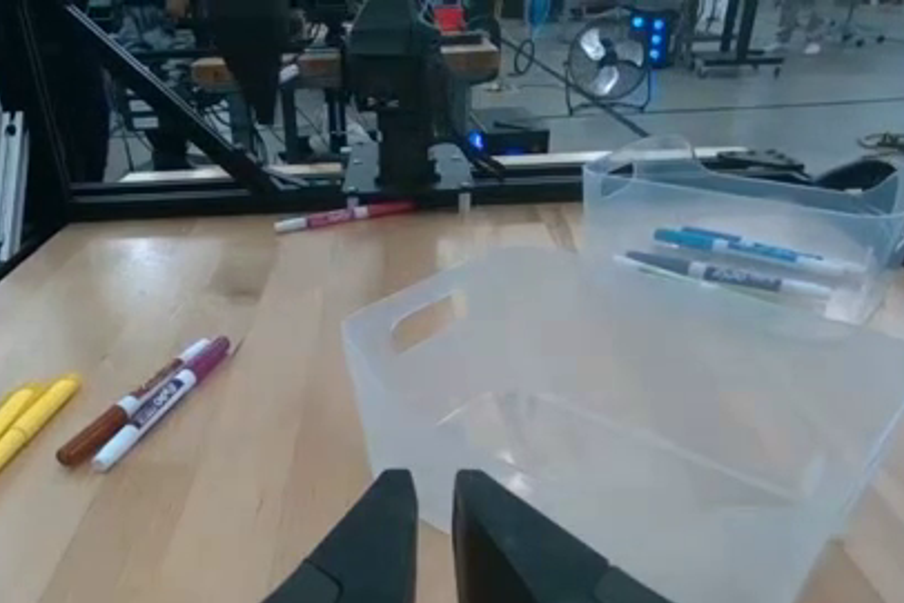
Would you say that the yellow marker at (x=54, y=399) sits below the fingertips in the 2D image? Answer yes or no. no
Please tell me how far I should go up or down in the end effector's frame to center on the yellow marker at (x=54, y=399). 9.1 centimeters down
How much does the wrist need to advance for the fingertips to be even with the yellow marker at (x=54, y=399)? around 29.5 centimeters
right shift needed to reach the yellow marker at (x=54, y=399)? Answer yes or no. no
